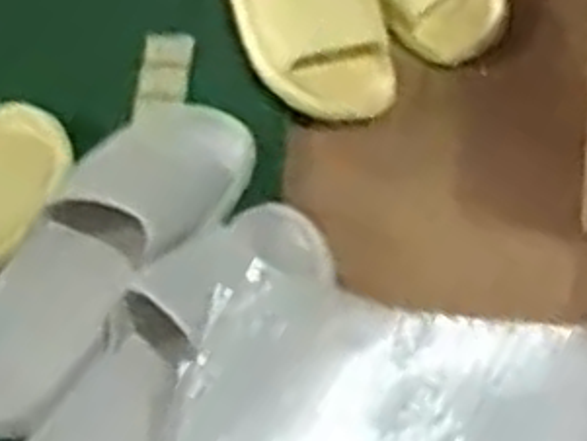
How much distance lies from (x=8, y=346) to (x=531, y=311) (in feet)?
1.161

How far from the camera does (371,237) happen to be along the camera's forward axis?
876 mm

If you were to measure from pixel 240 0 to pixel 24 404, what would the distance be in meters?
0.332

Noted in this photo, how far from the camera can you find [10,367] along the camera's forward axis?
2.613 ft

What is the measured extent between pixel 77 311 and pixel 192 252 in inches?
3.21

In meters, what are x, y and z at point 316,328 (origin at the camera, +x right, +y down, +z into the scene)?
(0.016, 0.069, 0.765)

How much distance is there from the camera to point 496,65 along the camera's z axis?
2.996 ft

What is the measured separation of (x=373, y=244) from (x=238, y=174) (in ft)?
0.365

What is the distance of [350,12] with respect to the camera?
905 millimetres

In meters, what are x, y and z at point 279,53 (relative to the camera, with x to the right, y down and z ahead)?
(-0.009, -0.124, 0.892)

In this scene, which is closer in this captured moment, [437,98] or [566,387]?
[566,387]

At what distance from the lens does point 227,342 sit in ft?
2.427

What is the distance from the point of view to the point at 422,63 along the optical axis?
35.76 inches

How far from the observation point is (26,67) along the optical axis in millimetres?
1064

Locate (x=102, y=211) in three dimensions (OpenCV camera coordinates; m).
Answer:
(-0.125, -0.006, 0.813)

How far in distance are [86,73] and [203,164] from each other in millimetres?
261

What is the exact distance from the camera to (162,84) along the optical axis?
916mm

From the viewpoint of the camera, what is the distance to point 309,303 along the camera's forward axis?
0.772 meters

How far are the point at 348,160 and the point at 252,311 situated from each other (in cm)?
18.7
